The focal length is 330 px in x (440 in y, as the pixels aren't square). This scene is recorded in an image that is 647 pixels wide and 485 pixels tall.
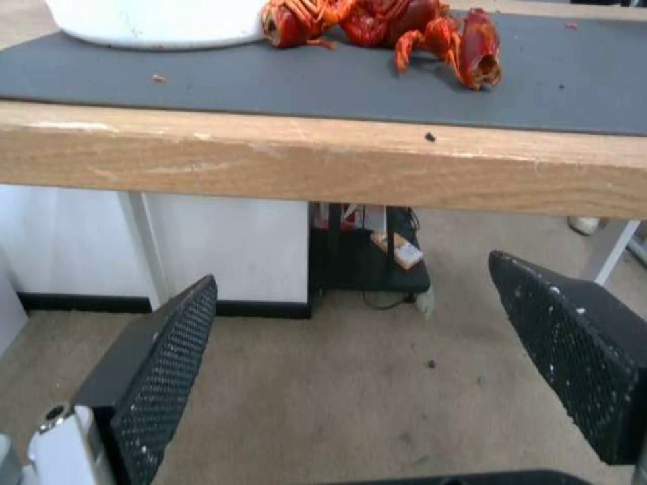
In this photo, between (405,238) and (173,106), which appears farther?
(405,238)

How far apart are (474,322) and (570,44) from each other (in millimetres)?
914

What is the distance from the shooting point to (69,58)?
20.0 centimetres

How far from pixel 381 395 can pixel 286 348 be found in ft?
1.00

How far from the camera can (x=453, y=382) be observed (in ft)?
3.22

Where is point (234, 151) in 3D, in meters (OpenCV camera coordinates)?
(-0.038, -0.032, 0.142)

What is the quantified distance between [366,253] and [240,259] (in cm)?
46.6

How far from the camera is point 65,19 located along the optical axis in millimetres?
225

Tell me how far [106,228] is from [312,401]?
709 mm

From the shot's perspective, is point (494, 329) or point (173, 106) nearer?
point (173, 106)

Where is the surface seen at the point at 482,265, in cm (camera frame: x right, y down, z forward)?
(65.3, 4.4, 132.9)

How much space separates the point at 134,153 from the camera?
0.466ft

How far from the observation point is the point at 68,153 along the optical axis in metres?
0.14

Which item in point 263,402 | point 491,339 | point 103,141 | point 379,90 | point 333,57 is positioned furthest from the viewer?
point 491,339

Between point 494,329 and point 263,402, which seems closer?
point 263,402

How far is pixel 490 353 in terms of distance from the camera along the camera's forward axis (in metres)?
1.05

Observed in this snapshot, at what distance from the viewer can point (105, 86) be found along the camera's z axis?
0.17m

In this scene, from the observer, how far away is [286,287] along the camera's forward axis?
106.3cm

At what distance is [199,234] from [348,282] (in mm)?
491

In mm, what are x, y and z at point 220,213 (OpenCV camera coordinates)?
(-291, -80, 946)

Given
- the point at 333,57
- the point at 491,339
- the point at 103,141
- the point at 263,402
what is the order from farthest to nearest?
1. the point at 491,339
2. the point at 263,402
3. the point at 333,57
4. the point at 103,141

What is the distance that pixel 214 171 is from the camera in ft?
0.48

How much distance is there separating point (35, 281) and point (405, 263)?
122.2 centimetres
